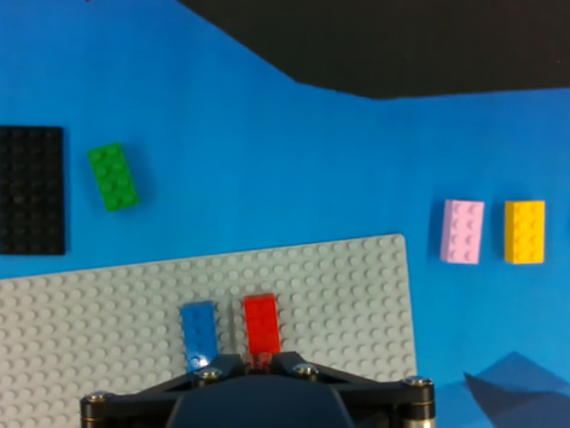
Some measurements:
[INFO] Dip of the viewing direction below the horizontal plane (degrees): 83°
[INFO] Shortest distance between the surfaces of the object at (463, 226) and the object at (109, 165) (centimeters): 15.6 centimetres
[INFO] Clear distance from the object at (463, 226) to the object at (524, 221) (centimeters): 1.5 centimetres
